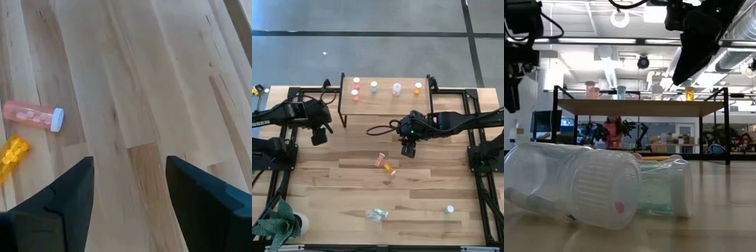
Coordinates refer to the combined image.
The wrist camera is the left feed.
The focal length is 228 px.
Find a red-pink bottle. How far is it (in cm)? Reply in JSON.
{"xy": [32, 115], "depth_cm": 25.8}
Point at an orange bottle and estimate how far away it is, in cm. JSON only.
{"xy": [1, 164], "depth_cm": 23.6}
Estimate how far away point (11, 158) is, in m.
0.241
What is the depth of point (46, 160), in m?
0.254
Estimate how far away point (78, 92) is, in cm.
27.7
